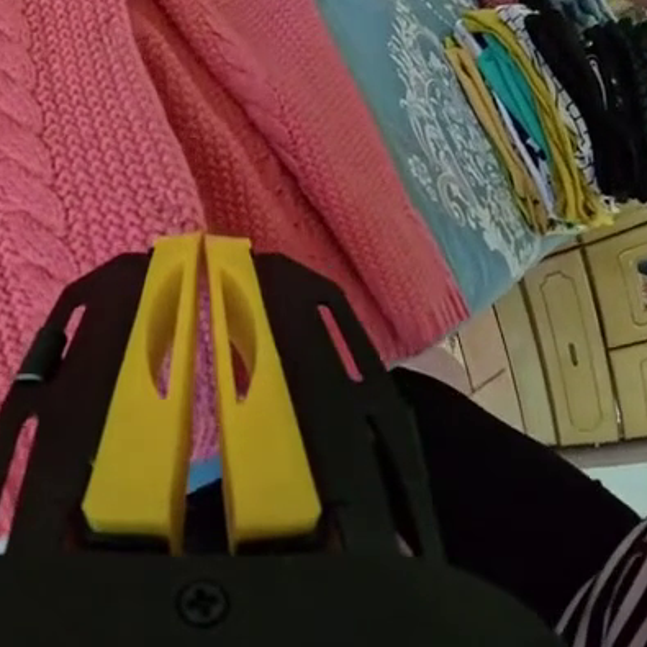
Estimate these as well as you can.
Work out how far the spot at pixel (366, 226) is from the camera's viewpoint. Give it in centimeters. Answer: 32.1 cm
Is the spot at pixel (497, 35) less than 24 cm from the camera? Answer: No
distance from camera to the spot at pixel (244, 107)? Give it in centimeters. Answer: 28.4 cm
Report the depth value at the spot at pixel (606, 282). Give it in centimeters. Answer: 143.1 cm
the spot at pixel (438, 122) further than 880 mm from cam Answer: No
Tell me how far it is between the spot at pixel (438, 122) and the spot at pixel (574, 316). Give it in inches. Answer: 49.0 in
